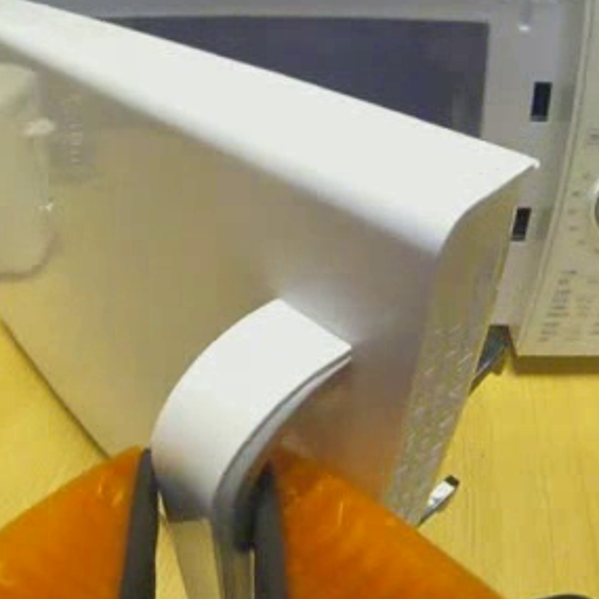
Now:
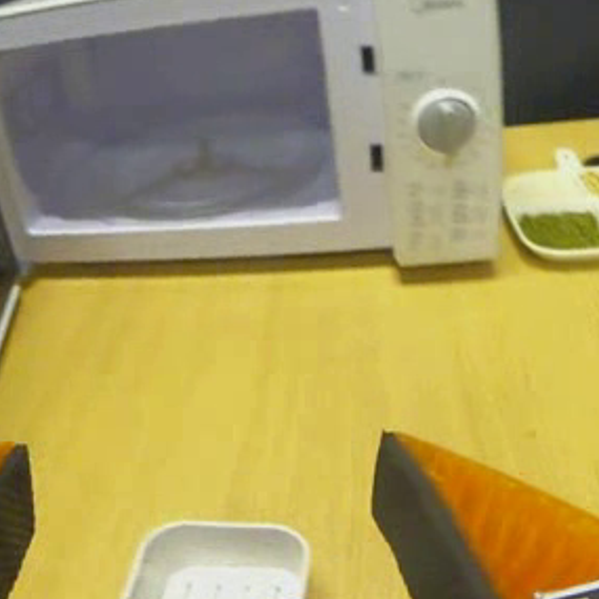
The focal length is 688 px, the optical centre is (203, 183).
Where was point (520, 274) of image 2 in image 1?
out of view
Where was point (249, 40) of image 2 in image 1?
[385, 48]
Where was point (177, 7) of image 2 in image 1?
out of view
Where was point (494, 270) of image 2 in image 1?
out of view
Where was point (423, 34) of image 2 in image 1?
out of view
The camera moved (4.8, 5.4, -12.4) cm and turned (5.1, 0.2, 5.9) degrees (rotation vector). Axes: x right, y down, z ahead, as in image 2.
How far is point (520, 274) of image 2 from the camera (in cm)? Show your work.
Match in image 1: out of view, so can't triangulate
Estimated depth ≈ 42.0 cm
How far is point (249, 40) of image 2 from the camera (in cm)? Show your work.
Match in image 1: (385, 48)
Lens distortion: too large to triangulate
Estimated depth ≈ 42.2 cm
